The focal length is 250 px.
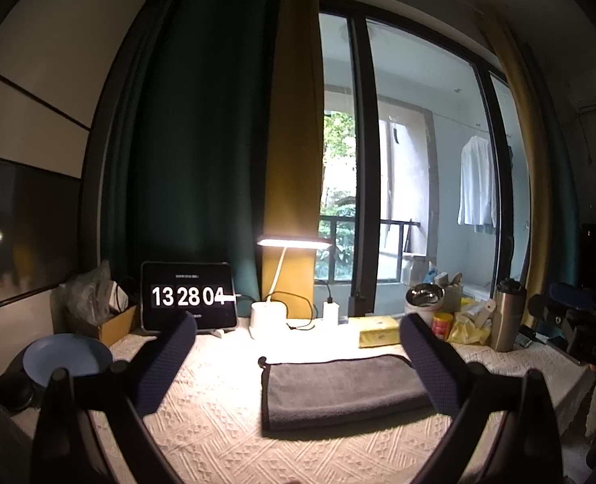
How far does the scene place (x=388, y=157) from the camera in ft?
8.646

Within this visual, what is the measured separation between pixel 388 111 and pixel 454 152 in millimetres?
840

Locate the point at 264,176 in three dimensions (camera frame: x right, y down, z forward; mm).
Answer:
(-87, -169, 621)

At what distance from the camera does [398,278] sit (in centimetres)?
244.9

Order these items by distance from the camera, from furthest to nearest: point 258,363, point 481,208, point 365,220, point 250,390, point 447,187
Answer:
point 447,187 > point 481,208 > point 365,220 > point 258,363 > point 250,390

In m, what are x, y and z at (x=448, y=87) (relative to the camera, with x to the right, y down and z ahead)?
(1.759, -1.796, 2.042)

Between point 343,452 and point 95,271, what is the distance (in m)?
0.567

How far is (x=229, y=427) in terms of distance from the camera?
10.27 inches

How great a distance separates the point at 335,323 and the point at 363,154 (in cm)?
56.8

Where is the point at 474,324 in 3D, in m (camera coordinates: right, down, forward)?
(0.464, 0.213, 0.499)

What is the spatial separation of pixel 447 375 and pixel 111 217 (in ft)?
2.418

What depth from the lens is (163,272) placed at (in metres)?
0.562

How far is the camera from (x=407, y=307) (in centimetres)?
64.5

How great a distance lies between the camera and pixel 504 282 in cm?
43.4

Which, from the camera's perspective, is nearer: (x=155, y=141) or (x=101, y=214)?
(x=101, y=214)

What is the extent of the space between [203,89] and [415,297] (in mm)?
871

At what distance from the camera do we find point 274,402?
12.65 inches

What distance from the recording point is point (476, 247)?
212.1cm

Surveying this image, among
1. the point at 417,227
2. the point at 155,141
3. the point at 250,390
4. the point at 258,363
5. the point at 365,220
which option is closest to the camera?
the point at 250,390

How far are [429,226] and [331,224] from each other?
106.6 centimetres

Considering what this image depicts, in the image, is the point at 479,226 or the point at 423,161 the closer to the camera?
the point at 479,226

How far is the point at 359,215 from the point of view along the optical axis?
84.2cm

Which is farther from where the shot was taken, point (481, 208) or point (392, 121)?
point (392, 121)
